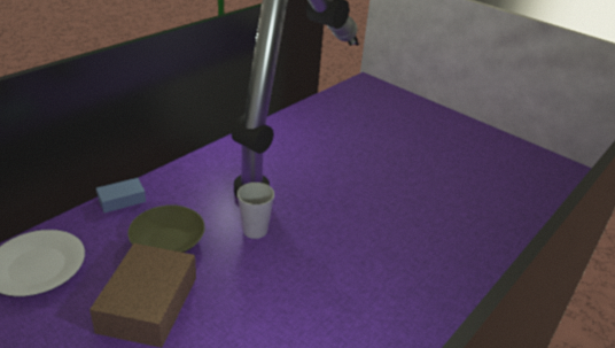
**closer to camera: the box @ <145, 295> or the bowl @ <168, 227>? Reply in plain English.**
It looks like the box is nearer.

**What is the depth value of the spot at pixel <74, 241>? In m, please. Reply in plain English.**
I'd say 1.3 metres.

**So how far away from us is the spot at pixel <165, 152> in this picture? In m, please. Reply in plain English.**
1.8 metres, roughly.

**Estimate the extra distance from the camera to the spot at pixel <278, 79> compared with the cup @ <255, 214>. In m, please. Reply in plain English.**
The spot at pixel <278, 79> is farther by 0.8 metres.

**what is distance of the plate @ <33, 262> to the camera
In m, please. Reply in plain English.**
I'd say 1.2 metres.

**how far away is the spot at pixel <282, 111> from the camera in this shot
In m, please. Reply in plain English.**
Around 1.8 metres.

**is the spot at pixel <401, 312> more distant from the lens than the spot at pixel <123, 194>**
No

